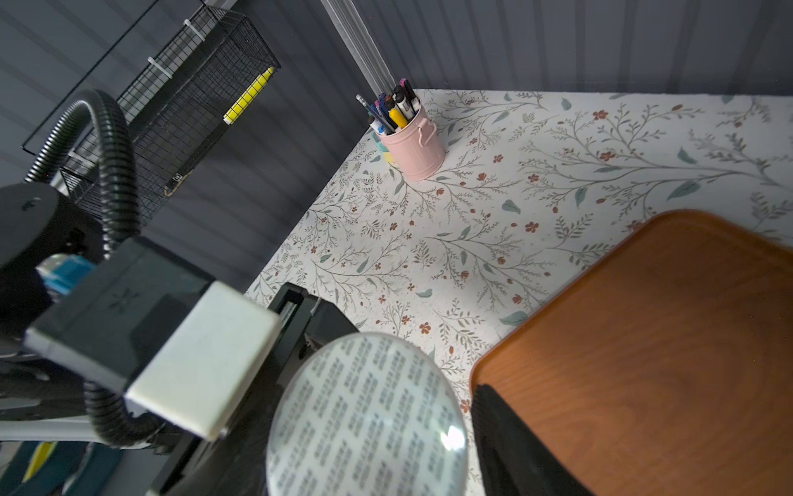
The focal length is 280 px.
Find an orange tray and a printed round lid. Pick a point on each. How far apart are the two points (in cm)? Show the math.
Orange tray: pixel (642, 374), depth ≈ 26.0 cm
Printed round lid: pixel (367, 432), depth ≈ 7.4 cm
Gap in the image plane ≈ 25.7 cm
Depth gap = 26.0 - 7.4 = 18.6 cm
Straight-line distance = √(gap in the image plane² + depth gap²) = √(25.7² + 18.6²) = 31.7 cm
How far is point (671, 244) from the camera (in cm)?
29.4
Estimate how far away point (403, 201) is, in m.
0.551
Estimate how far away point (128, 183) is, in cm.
10.2
